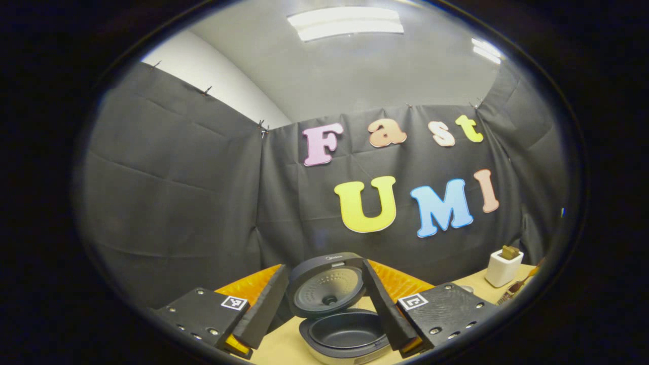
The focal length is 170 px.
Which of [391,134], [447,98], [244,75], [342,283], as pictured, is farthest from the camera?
[447,98]

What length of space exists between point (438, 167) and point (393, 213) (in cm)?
44.3

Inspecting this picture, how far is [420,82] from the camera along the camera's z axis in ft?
6.048

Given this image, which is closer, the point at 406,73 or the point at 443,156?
the point at 443,156

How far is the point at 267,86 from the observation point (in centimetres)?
216.3

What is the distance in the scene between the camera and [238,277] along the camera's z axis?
675 millimetres

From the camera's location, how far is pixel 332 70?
6.189 ft

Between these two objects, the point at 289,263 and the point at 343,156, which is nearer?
the point at 289,263

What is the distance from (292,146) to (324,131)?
272 millimetres

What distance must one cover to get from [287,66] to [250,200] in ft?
7.431

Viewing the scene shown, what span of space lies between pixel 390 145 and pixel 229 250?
120.6cm

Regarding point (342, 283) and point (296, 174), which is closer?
point (342, 283)

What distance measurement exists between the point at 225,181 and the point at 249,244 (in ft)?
1.504

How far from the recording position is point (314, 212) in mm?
932

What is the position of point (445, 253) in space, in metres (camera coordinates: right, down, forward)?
(0.672, 0.434, 0.630)

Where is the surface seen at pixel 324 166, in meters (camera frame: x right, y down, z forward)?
(-0.003, -0.134, 1.032)

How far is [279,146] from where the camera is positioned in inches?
47.23

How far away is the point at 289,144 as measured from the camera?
1179 mm

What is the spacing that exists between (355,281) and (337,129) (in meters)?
1.059

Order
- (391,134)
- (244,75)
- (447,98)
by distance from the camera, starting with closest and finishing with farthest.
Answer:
(391,134) → (244,75) → (447,98)

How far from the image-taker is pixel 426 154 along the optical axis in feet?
2.838

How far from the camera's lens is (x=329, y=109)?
9.560 ft

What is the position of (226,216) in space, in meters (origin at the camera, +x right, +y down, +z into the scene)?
(-0.563, 0.207, 0.788)
